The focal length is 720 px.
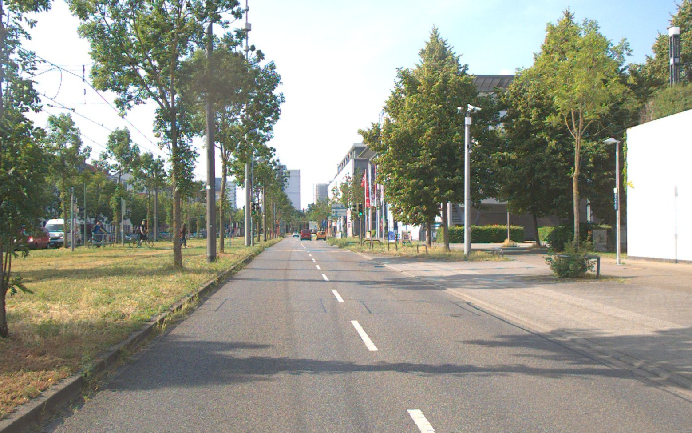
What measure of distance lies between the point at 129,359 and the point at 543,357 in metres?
4.94

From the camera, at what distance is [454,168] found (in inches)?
1600

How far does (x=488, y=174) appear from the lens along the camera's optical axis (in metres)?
39.1

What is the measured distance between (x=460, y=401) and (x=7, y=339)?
4798 mm

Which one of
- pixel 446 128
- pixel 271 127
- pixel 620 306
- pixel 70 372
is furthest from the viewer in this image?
pixel 446 128

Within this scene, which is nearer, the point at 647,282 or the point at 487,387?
the point at 487,387

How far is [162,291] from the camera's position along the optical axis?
14340mm

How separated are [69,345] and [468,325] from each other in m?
6.28

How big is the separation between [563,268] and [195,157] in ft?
36.6

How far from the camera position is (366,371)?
7741 mm

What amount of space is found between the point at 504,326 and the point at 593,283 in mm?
7986

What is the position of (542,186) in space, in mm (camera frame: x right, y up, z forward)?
(10775, 1568, 39496)

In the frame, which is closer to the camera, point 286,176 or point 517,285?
point 517,285

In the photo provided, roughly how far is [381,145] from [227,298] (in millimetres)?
24713

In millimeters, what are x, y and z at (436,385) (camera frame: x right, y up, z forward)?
(891, -1578, 7023)

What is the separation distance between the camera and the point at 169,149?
20.8 metres

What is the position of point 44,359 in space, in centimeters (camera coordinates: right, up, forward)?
(-299, -135, 706)

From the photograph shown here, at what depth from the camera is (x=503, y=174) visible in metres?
38.2

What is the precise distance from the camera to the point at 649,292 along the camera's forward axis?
1615 centimetres

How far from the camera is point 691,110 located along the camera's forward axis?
2709 centimetres

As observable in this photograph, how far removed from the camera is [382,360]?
27.5ft

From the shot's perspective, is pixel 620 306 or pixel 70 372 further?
pixel 620 306

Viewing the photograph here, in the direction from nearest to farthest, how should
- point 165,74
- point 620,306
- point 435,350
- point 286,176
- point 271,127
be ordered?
point 435,350 → point 620,306 → point 165,74 → point 271,127 → point 286,176
